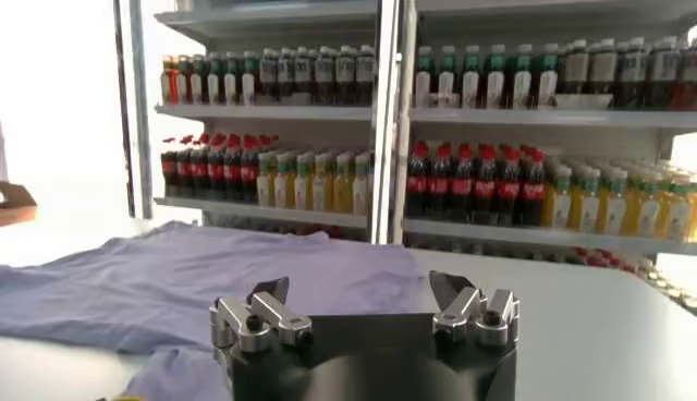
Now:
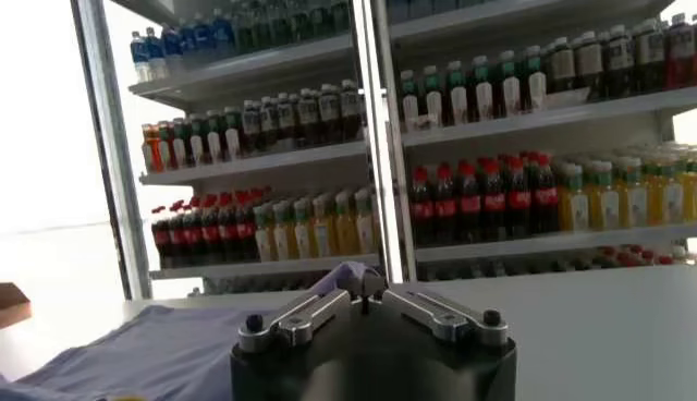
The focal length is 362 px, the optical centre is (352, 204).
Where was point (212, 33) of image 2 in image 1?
out of view
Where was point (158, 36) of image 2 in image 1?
out of view
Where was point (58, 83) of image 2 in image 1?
out of view
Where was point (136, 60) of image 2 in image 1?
out of view
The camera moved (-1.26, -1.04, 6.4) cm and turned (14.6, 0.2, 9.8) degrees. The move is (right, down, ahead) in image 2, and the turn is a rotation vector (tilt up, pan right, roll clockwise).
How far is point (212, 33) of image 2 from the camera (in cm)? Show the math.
Same point in image 1: out of view, so can't triangulate
Depth by eye ~ 127.8 cm
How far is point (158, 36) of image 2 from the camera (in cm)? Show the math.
Same point in image 1: out of view, so can't triangulate
Depth by eye ~ 135.4 cm
